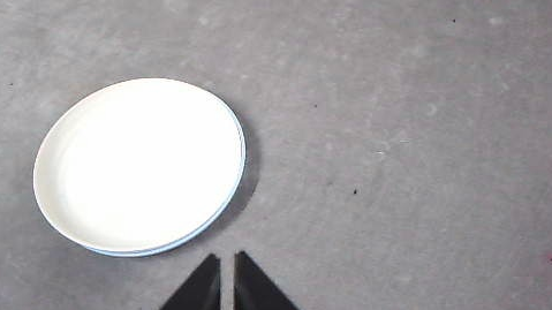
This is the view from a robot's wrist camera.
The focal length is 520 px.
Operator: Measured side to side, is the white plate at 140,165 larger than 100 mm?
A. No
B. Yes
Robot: B
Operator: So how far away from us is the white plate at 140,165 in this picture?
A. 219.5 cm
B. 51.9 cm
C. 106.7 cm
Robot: B
